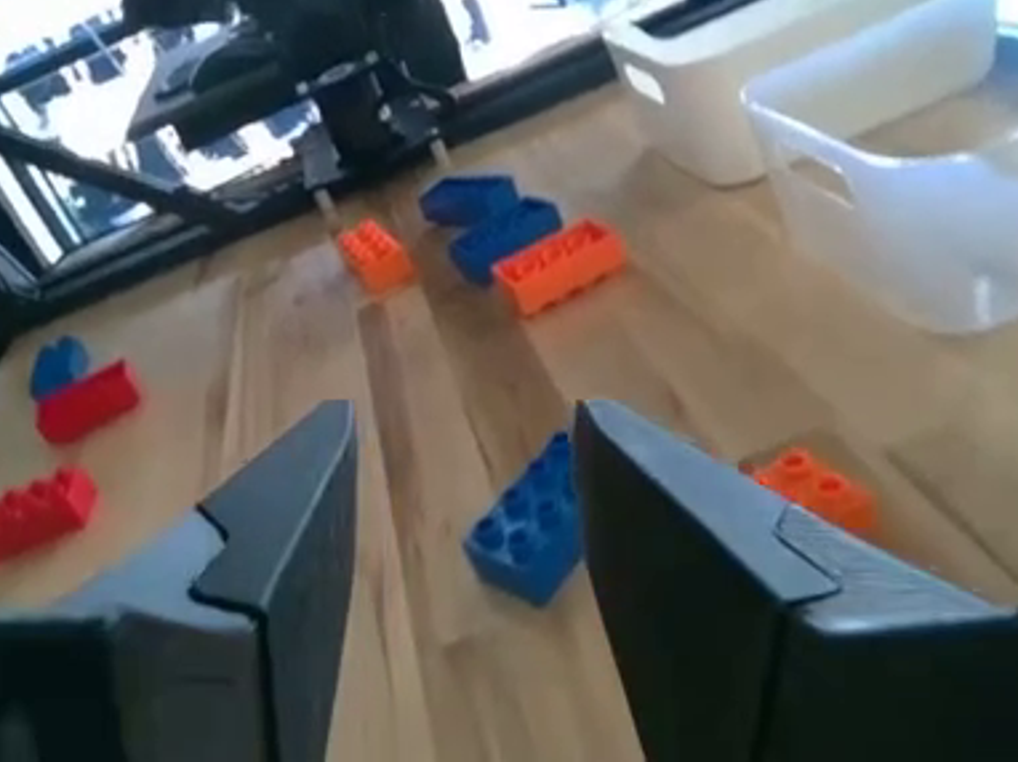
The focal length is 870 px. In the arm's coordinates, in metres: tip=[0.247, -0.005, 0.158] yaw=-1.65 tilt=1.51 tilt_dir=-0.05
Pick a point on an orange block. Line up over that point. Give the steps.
Orange block: at (550, 270)
Going straight down, the gripper lands: below the image
Error right in the image ≈ 0.021 m
Error up in the image ≈ 0.331 m
Image right, in the arm's axes = (cos(yaw), sin(yaw)) = (cos(-1.65), sin(-1.65)) = (-0.079, -0.997)
Image up, in the arm's axes = (-sin(yaw), cos(yaw)) = (0.997, -0.079)
Move = error right · image right + error up · image up = 0.021 · (-0.079, -0.997) + 0.331 · (0.997, -0.079) = (0.328, -0.047) m
New position = tip + move = (0.247, -0.005) + (0.328, -0.047) = (0.575, -0.052) m
Length of the move = √(0.328² + (-0.047)²) = 0.331 m
Already lined up (within 0.02 m)? 0.331 ≥ 0.02, so no
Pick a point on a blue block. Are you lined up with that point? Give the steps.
Blue block: at (526, 219)
Going straight down, the gripper lands: below the image
Error right in the image ≈ 0.019 m
Error up in the image ≈ 0.396 m
Image right, in the arm's axes = (cos(yaw), sin(yaw)) = (cos(-1.65), sin(-1.65)) = (-0.079, -0.997)
Image up, in the arm's axes = (-sin(yaw), cos(yaw)) = (0.997, -0.079)
Move = error right · image right + error up · image up = 0.019 · (-0.079, -0.997) + 0.396 · (0.997, -0.079) = (0.393, -0.050) m
New position = tip + move = (0.247, -0.005) + (0.393, -0.050) = (0.640, -0.055) m
Length of the move = √(0.393² + (-0.050)²) = 0.396 m
Lined up (within 0.02 m)? 0.396 ≥ 0.02, so no
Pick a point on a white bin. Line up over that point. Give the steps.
White bin: at (686, 70)
Going straight down, the gripper lands: below the image
Error right in the image ≈ 0.127 m
Error up in the image ≈ 0.386 m
Image right, in the arm's axes = (cos(yaw), sin(yaw)) = (cos(-1.65), sin(-1.65)) = (-0.079, -0.997)
Image up, in the arm's axes = (-sin(yaw), cos(yaw)) = (0.997, -0.079)
Move = error right · image right + error up · image up = 0.127 · (-0.079, -0.997) + 0.386 · (0.997, -0.079) = (0.375, -0.157) m
New position = tip + move = (0.247, -0.005) + (0.375, -0.157) = (0.622, -0.162) m
Length of the move = √(0.375² + (-0.157)²) = 0.407 m
Already lined up (within 0.02 m)? 0.407 ≥ 0.02, so no
